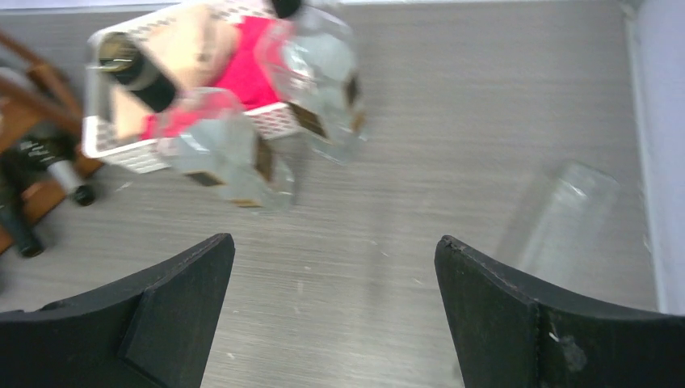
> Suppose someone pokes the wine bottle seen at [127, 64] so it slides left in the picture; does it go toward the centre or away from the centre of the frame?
Away from the centre
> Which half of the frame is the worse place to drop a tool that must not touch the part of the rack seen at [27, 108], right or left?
Left
